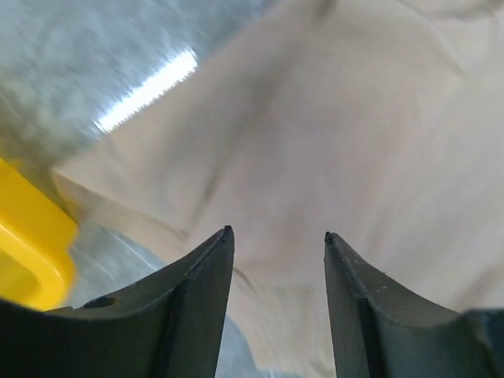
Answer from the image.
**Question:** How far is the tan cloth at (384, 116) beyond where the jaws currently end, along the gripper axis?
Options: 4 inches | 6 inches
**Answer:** 4 inches

